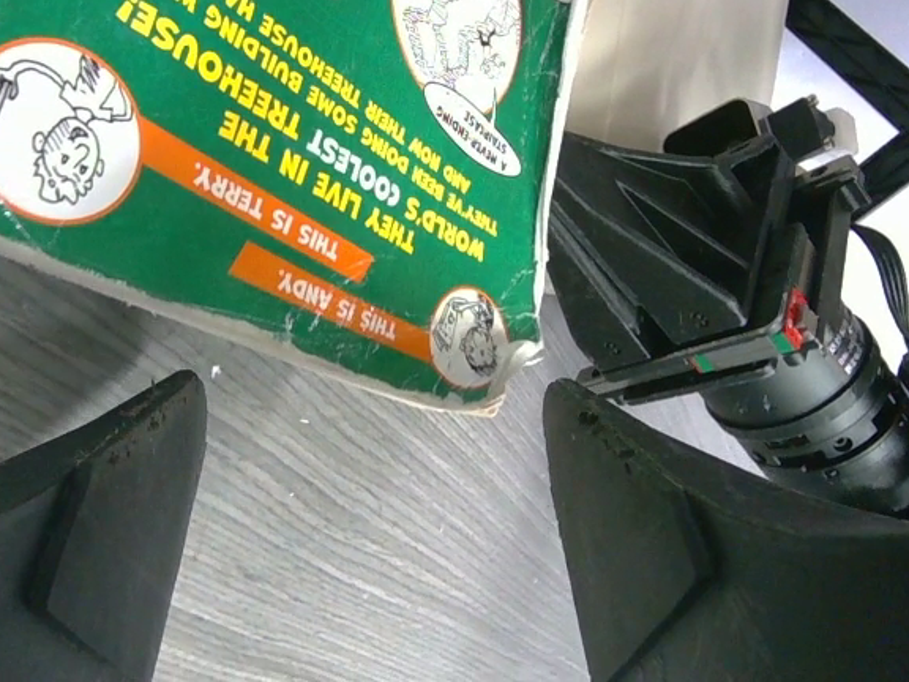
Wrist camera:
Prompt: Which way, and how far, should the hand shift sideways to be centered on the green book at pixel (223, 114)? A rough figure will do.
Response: Left 1 inch.

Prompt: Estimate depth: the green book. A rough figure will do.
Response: 4 inches.

